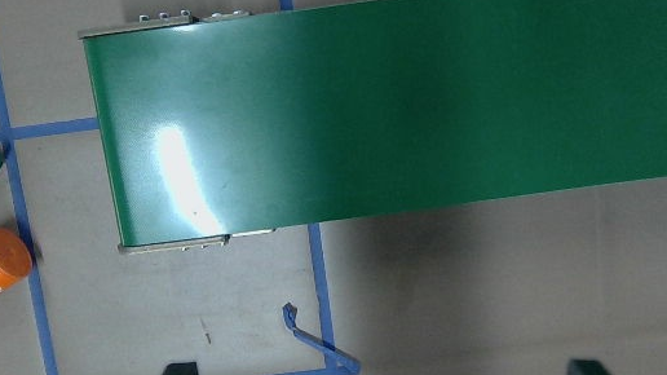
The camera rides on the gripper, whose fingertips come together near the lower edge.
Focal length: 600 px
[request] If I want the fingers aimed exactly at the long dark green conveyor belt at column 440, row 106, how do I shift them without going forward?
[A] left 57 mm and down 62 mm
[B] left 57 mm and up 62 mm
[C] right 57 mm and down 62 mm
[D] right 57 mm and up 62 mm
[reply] D
